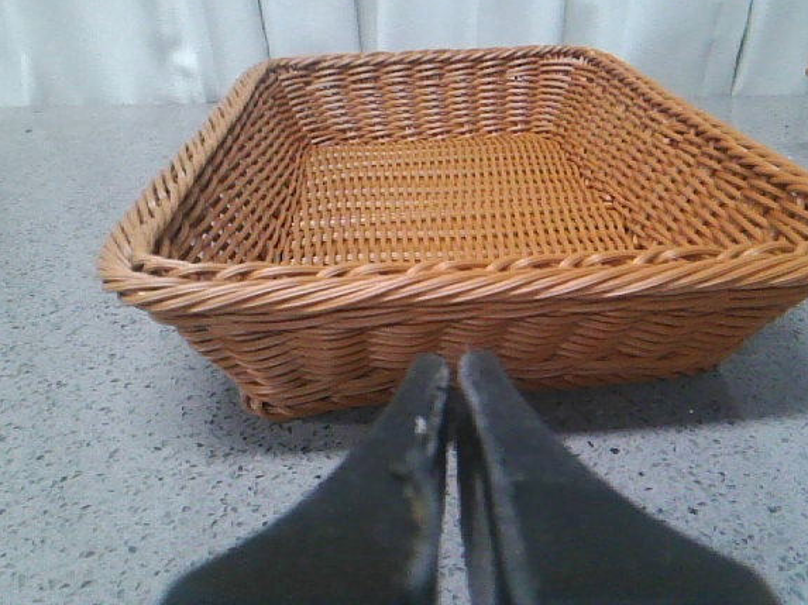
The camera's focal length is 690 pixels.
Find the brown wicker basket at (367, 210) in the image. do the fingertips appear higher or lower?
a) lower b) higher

a

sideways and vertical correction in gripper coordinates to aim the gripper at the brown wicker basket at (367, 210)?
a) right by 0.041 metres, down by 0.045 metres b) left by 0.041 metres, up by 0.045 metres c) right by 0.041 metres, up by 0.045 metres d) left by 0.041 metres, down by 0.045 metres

d

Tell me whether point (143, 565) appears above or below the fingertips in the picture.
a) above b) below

b

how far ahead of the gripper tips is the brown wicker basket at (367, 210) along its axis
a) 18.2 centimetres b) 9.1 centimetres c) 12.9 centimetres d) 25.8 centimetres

d

